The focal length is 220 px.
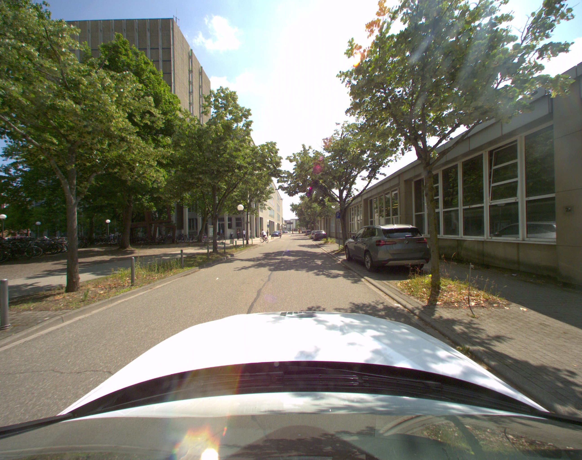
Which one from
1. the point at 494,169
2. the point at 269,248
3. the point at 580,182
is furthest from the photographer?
the point at 269,248

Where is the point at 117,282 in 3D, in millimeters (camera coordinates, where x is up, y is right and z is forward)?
(-1536, -5083, 6249)

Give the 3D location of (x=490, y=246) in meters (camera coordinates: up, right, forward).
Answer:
(-0.60, 6.54, 7.31)

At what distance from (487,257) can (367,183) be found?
21.9ft

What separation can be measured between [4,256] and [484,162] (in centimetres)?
2114

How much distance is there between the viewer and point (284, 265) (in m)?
9.45

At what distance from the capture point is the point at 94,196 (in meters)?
13.4

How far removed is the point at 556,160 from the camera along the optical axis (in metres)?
5.12

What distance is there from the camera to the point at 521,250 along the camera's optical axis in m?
6.32

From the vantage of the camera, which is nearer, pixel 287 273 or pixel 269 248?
pixel 287 273

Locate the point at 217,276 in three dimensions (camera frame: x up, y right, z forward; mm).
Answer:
(-1629, -2656, 7491)

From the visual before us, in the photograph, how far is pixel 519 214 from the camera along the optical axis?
6435mm

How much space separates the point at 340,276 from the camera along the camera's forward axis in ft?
23.7

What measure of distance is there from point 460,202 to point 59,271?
15673mm

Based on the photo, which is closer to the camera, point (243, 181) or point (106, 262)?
point (106, 262)

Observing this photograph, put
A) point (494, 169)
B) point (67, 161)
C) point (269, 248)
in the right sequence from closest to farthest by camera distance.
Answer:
point (67, 161) < point (494, 169) < point (269, 248)

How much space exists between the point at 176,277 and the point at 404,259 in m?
7.74

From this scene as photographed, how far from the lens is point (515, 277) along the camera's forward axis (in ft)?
20.0

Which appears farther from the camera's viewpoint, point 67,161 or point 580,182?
point 67,161

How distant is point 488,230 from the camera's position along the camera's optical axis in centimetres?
757

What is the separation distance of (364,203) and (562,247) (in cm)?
1520

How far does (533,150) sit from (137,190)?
782 inches

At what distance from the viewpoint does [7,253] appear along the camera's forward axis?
439 inches
